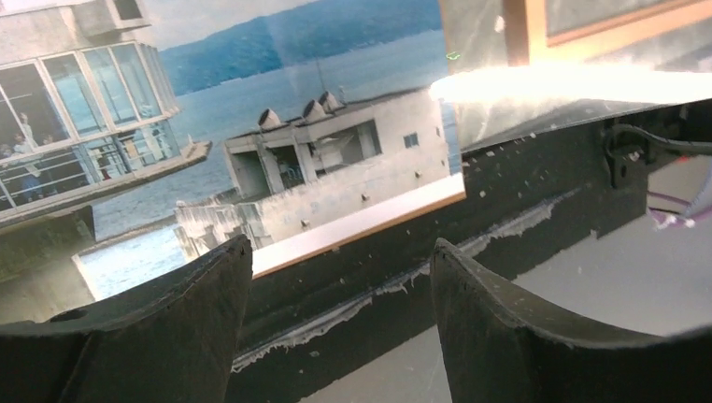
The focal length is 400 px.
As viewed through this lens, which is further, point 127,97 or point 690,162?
point 690,162

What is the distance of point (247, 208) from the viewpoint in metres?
0.231

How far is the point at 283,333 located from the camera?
0.265 metres

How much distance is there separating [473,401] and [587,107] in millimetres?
297

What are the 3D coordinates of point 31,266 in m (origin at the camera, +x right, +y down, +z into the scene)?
(-0.160, 0.032, 0.197)

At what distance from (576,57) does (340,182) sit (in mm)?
185

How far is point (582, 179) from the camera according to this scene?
0.335 meters

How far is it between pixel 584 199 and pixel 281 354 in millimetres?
274

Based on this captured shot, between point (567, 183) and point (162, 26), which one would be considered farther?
point (567, 183)

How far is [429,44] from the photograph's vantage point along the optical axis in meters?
0.245

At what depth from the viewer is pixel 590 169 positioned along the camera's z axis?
1.103ft

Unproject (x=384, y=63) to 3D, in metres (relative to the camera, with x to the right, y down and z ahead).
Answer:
(0.017, -0.082, 0.238)

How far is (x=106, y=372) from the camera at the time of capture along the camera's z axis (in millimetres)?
63

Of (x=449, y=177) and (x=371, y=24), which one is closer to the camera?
(x=371, y=24)

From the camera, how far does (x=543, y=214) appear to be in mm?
325

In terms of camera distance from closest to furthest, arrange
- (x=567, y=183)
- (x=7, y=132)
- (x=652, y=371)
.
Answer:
(x=652, y=371)
(x=7, y=132)
(x=567, y=183)

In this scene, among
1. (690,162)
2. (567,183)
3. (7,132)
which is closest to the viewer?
(7,132)

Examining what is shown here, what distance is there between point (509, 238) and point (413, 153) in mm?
118

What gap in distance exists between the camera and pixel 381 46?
235mm

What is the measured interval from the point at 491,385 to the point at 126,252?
7.81 inches

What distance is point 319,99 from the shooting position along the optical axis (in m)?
0.230

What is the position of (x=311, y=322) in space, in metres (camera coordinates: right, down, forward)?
(-0.030, 0.080, 0.269)

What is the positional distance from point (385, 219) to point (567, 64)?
6.53 inches
